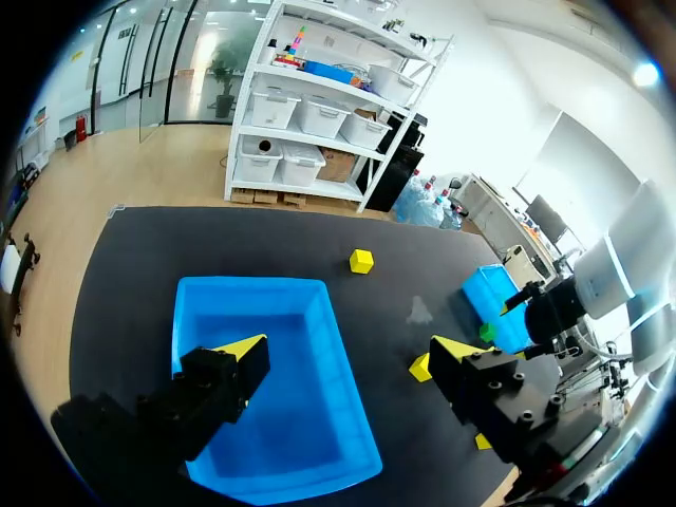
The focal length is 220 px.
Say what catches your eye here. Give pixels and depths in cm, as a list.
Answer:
- bin (265, 318): 26.9 cm

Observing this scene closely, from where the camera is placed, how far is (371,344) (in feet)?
1.008

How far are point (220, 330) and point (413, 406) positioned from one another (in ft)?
0.927

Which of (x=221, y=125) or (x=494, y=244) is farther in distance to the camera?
(x=494, y=244)

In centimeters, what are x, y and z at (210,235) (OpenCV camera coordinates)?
(-22.7, -3.8, 31.7)

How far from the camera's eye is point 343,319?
31.9cm

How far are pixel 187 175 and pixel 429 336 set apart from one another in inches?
76.22

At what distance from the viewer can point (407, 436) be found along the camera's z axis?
22.3cm

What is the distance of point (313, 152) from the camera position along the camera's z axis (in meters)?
1.471

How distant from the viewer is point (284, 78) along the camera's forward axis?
1.219 m

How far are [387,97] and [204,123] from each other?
2.492m

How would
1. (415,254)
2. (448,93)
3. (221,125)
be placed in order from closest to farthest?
(415,254) < (448,93) < (221,125)

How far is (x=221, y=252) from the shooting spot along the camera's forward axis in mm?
305

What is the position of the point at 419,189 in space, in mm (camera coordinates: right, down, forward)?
(627, -600, 1817)

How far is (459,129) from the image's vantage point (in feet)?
6.863

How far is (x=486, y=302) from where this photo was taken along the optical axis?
0.436m

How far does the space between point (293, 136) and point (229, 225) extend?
1.114 meters
